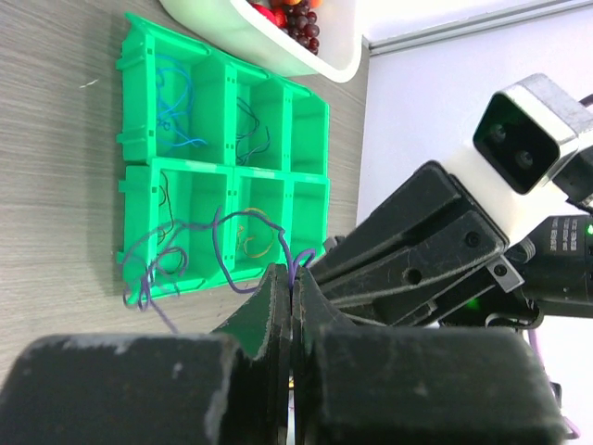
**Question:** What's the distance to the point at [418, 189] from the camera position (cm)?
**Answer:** Around 18.4 cm.

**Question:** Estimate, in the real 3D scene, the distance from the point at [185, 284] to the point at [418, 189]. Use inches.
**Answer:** Around 15.3 in.

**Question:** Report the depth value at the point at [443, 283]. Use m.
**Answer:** Around 0.183 m.

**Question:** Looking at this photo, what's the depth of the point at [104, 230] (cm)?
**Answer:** Around 44.5 cm.

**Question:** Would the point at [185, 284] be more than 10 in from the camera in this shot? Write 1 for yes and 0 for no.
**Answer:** 1

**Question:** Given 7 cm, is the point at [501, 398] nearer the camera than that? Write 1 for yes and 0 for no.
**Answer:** 1

